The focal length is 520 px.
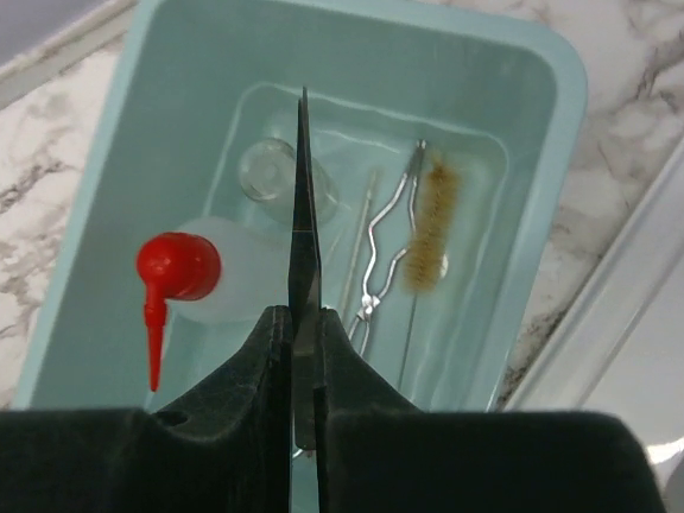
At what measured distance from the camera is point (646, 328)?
311mm

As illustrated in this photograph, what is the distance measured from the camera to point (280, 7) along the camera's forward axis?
0.24 m

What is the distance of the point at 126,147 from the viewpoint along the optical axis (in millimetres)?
256

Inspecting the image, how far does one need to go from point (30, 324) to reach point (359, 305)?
27.8 cm

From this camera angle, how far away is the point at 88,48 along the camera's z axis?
16.77 inches

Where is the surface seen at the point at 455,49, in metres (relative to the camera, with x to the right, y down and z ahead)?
(0.050, -0.092, 0.229)

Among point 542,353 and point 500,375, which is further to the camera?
point 542,353

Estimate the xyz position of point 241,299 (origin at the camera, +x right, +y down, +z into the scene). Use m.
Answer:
(-0.055, 0.024, 0.282)

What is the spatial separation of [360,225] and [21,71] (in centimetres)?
33.5

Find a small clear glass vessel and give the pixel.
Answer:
[274,169]

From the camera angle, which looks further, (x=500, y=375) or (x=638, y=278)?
(x=638, y=278)

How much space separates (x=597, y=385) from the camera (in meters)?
0.31

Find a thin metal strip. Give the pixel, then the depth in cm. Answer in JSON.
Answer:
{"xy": [303, 204], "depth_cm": 13.7}

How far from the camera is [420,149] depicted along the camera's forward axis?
349 mm

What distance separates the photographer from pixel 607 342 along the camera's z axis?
12.40 inches

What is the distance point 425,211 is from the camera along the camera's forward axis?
1.145 feet

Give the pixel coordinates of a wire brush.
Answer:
(430, 239)

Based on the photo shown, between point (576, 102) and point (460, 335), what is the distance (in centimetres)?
16.9

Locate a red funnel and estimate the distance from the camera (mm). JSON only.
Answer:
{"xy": [175, 266], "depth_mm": 232}

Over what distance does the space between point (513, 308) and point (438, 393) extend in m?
0.15

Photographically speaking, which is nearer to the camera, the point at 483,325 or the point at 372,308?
the point at 483,325
